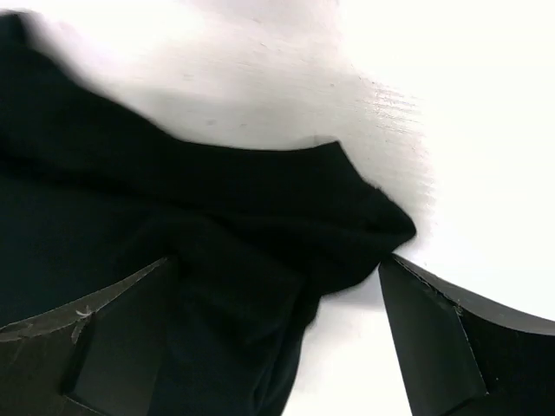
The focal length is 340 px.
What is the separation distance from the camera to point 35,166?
0.516 ft

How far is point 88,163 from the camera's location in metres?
0.15

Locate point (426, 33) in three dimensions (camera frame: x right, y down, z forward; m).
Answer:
(0.054, -0.064, 0.123)

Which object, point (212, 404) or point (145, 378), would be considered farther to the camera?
point (212, 404)

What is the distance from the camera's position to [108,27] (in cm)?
13.4

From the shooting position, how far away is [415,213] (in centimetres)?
15.0

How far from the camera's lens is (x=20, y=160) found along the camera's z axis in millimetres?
157

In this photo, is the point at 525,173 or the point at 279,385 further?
the point at 279,385

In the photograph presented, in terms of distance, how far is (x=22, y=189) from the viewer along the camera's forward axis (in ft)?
0.52

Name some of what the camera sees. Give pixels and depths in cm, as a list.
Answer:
- shirt (260, 217): 15.1 cm

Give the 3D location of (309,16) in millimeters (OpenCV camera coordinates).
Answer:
(11, -71, 124)

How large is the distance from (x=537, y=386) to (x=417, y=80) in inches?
4.23

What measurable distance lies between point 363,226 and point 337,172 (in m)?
0.03

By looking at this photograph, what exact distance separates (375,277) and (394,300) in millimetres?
32

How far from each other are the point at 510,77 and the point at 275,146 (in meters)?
0.09

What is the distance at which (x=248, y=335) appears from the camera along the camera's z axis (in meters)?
0.16

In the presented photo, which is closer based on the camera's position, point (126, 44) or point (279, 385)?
point (126, 44)

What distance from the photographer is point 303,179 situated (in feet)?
0.48
